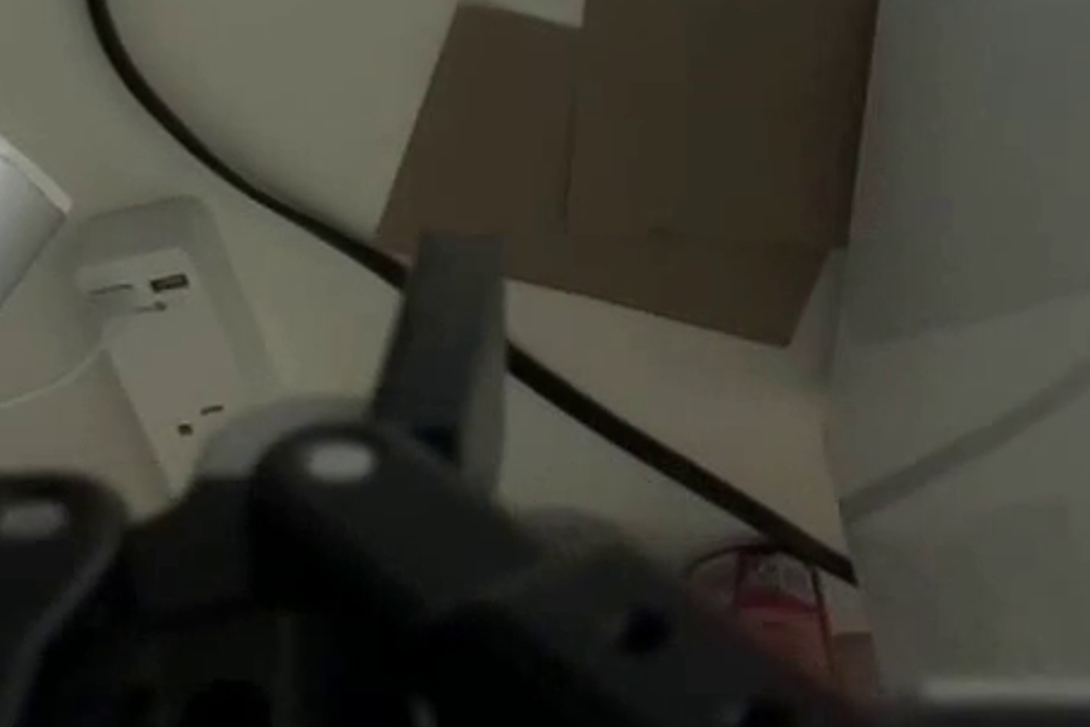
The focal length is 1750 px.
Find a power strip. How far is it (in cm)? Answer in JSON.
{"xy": [158, 283], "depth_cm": 61.0}
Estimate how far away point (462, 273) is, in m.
0.148
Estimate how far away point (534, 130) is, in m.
0.615
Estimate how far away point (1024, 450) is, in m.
0.427
